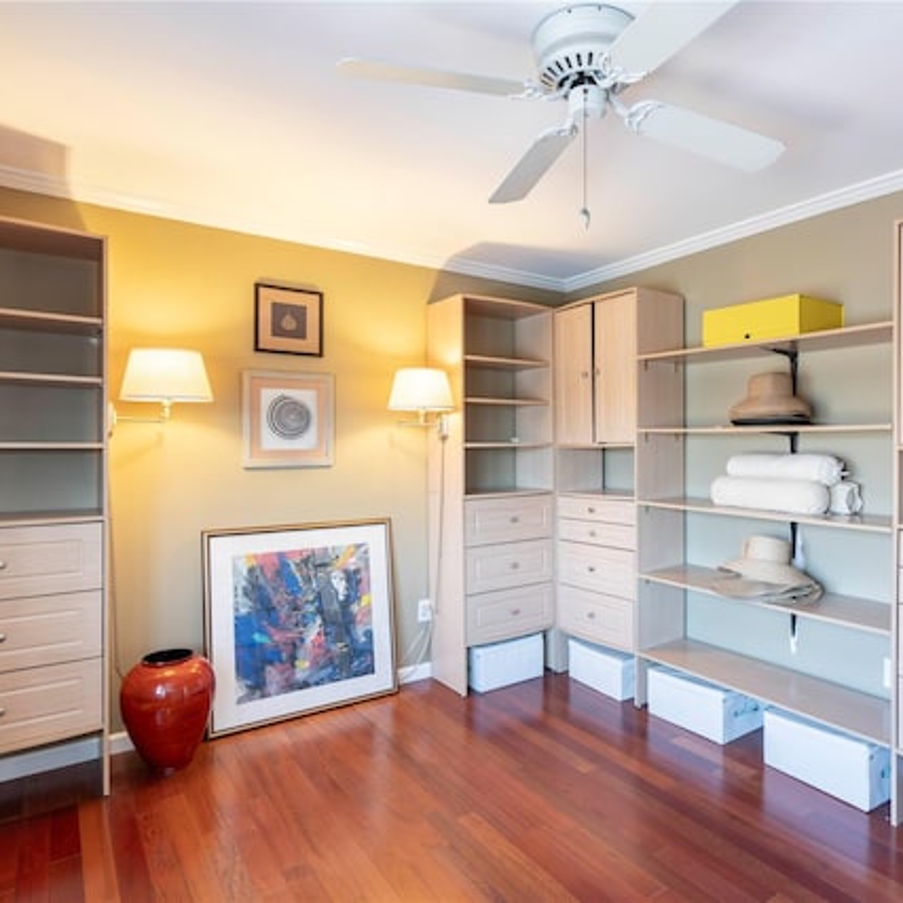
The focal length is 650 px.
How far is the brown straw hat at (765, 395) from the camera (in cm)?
280.5
